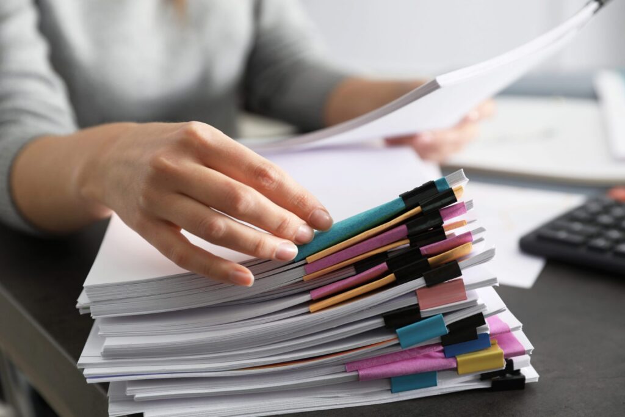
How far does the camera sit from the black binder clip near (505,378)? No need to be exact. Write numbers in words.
forty-seven centimetres
